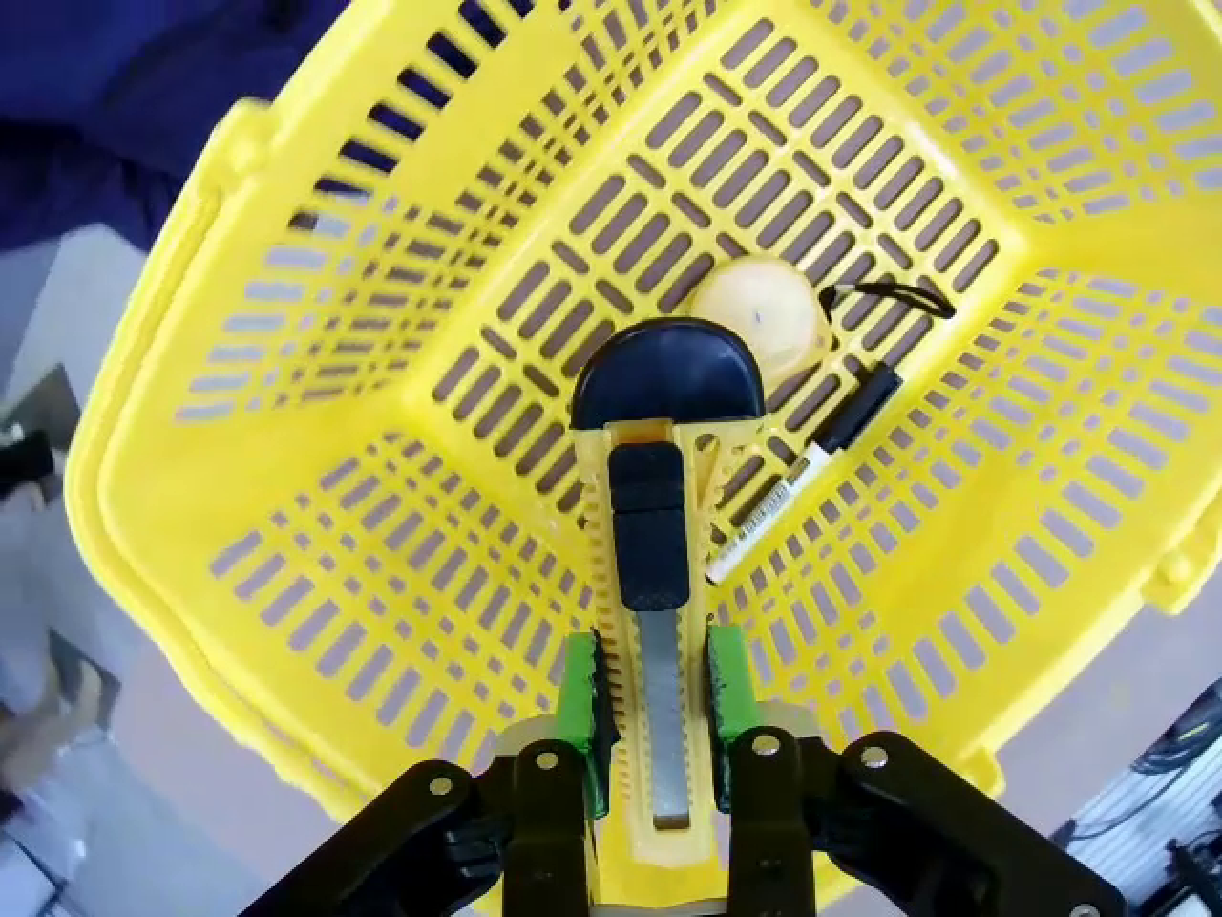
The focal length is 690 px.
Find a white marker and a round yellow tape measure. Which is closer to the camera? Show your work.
White marker: at (802, 474), depth ≈ 32.1 cm
Round yellow tape measure: at (760, 316), depth ≈ 29.0 cm
Comparison: 29.0 < 32.1
Closer: round yellow tape measure
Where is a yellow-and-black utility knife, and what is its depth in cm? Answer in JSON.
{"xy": [650, 516], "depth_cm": 12.4}
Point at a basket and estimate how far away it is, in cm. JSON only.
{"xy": [287, 383], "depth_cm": 23.1}
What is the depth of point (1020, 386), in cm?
24.2
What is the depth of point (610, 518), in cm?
12.9
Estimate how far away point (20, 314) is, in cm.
130.4
